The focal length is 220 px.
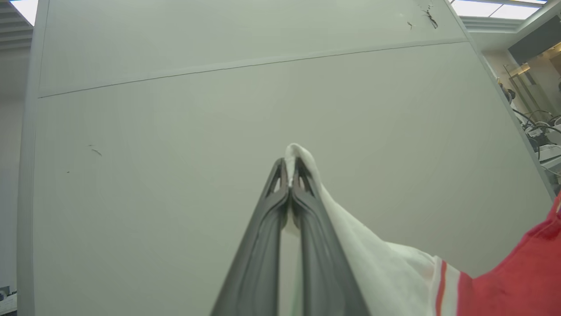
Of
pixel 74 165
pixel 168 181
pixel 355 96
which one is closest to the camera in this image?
pixel 168 181

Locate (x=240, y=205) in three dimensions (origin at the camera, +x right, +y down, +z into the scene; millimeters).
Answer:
(-66, 92, 354)

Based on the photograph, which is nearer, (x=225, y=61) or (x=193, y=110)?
(x=193, y=110)

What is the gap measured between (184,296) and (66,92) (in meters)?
0.45

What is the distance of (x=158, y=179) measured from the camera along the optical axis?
0.32m

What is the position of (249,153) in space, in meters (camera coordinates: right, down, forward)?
(-0.053, 0.007, 0.374)

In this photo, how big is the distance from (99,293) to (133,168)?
0.19 m

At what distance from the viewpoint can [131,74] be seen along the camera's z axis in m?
0.39

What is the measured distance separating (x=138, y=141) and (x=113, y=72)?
0.17 meters

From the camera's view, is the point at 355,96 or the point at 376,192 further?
the point at 355,96

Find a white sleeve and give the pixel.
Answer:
(372, 263)

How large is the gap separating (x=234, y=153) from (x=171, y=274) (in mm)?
210

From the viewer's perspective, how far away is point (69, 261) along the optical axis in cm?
30.9

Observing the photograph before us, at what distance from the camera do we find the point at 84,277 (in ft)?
1.00

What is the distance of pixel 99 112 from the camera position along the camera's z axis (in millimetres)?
368

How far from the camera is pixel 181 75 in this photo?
1.245 ft

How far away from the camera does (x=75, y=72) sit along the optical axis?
42.7cm

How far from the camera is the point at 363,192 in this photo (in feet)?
1.36
